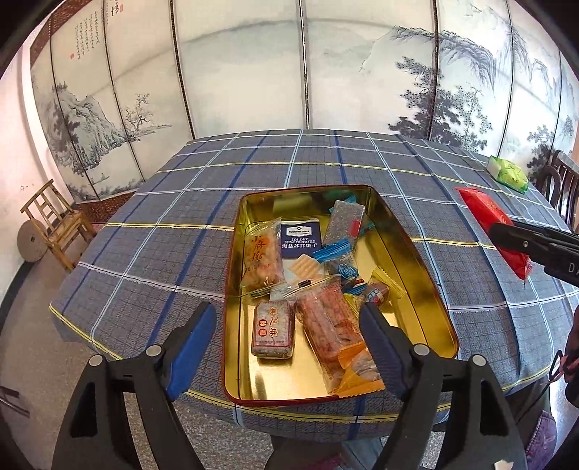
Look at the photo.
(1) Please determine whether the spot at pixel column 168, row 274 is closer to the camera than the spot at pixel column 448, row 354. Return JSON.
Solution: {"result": false}
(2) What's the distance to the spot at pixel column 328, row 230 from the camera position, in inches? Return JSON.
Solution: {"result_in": 9.5}
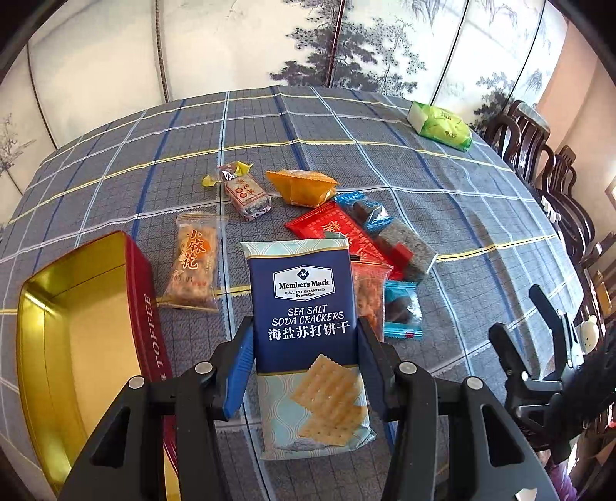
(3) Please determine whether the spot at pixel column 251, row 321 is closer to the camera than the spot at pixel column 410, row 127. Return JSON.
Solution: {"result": true}
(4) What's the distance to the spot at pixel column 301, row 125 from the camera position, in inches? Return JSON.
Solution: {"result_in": 13.7}
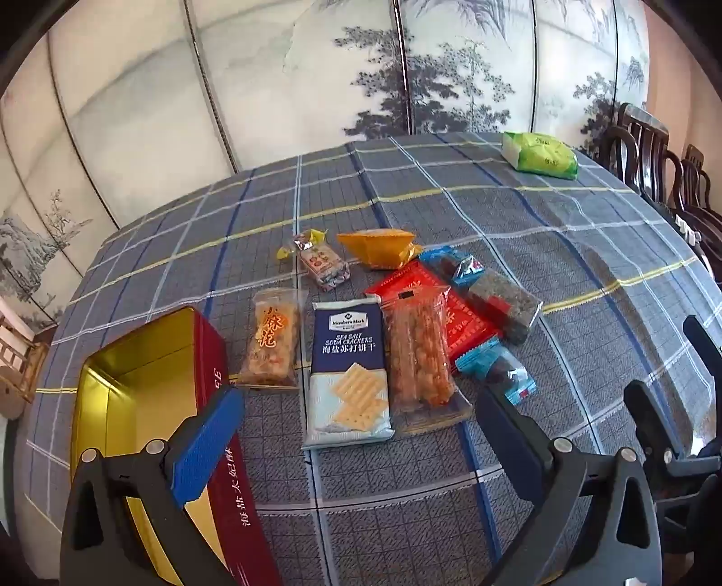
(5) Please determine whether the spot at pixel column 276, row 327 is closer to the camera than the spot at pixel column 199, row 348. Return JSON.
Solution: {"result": false}
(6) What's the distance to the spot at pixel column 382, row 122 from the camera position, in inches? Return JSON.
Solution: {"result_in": 24.3}
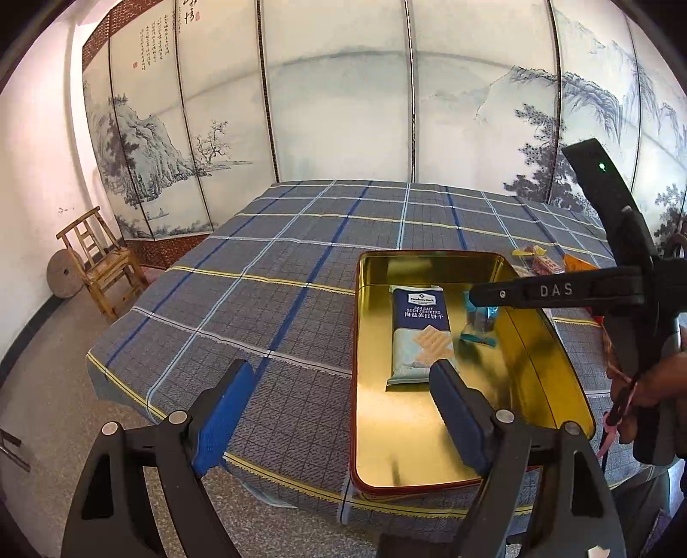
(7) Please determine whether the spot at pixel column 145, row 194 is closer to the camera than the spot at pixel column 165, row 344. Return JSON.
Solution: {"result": false}
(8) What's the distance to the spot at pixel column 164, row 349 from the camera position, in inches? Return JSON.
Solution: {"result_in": 9.8}
